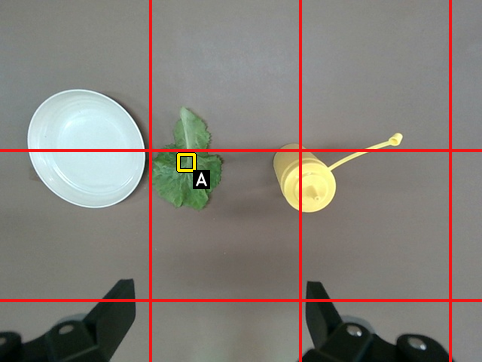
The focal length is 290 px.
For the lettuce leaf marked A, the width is 11 cm.
